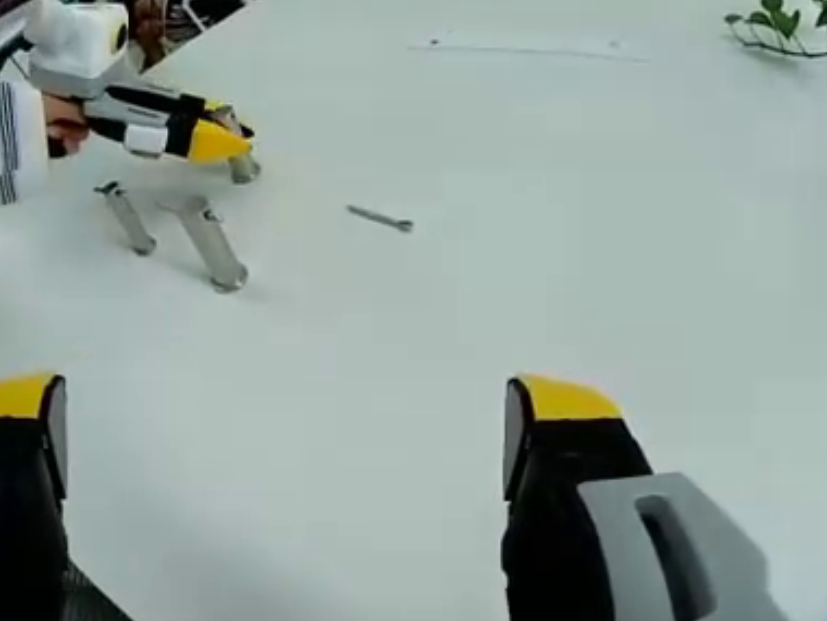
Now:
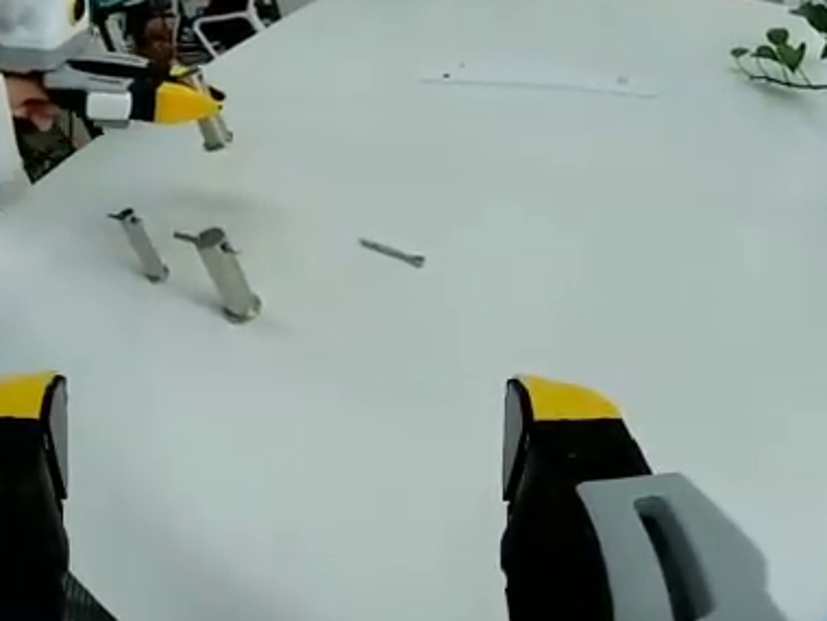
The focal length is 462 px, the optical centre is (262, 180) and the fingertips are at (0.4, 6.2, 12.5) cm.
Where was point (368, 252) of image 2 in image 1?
[355, 218]
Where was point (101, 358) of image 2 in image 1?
[92, 335]
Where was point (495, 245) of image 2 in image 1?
[485, 209]
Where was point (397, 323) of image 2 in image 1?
[386, 290]
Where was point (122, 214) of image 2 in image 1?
[107, 187]
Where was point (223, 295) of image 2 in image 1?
[209, 266]
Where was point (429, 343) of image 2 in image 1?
[419, 310]
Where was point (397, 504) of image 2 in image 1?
[391, 480]
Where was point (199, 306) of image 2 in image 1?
[187, 277]
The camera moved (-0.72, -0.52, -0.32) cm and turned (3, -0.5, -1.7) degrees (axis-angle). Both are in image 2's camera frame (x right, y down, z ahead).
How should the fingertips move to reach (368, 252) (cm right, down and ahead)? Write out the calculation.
Same point in image 1: (355, 218)
Lens distortion: small
With the camera's turn undone = (355, 218) rotated by (-3, 0.5, 1.7) degrees = (358, 245)
Shift in x = 358 - 368 = -10 px
Pixels from centre = 358 - 262 = 96 px
Depth = (focal length × move right - pixels from centre × move ahead) / shift = (462 × (-0.72) - 96 × (-0.32)) / (-10) = (-332.64 - (-30.72)) / (-10) = -301.92 / (-10) = 30.2 cm
Right of the camera ≈ 7.1 cm
Down from the camera ≈ 4.9 cm
From the fingertips = (right, down, depth) - fingertips = (7.1, 4.9, 30.2) - (0.4, 6.2, 12.5) = (6.7, -1.3, 17.7) cm
Between the fingers? no
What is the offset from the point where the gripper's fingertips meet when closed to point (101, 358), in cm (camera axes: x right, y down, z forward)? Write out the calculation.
Same point in image 1: (92, 335)
Lens distortion: significant, but it mostly cancels in the depth
With the camera's turn undone = (92, 335) rotated by (-3, 0.5, 1.7) degrees = (88, 357)
Shift in x = 88 - 101 = -13 px
Pixels from centre = 88 - 262 = -174 px
Depth = (focal length × move right - pixels from centre × move ahead) / shift = (462 × (-0.72) - (-174) × (-0.32)) / (-13) = (-332.64 - 55.68) / (-13) = -388.32 / (-13) = 29.9 cm
Right of the camera ≈ -11.5 cm
Down from the camera ≈ 12.8 cm
From the fingertips = (right, down, depth) - fingertips = (-11.5, 12.8, 29.9) - (0.4, 6.2, 12.5) = (-11.9, 6.6, 17.4) cm
Between the fingers? no
